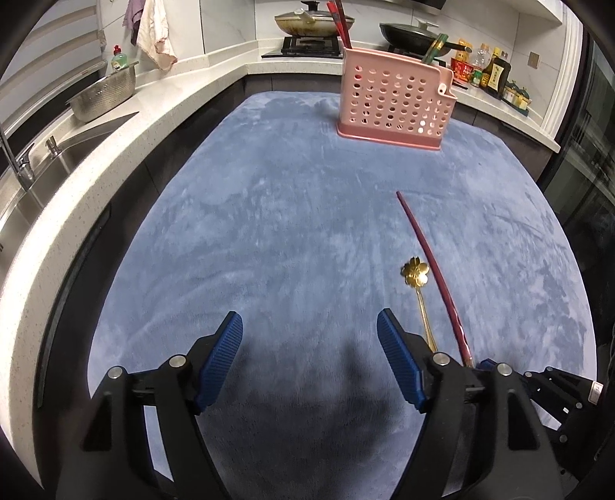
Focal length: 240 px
From the viewpoint of this photo, the surface at (469, 160) is 333 mm away.
The distance from the surface at (176, 104) to the surface at (469, 160) is 538 mm.
The photo places the surface at (225, 114) at a depth of 537 mm.
From the lens, the surface at (230, 278) is about 199 mm away.
The distance between the lens and the surface at (211, 230) is 230 mm.
As the crow flies, the surface at (225, 114) to the surface at (428, 234) is 582 mm.
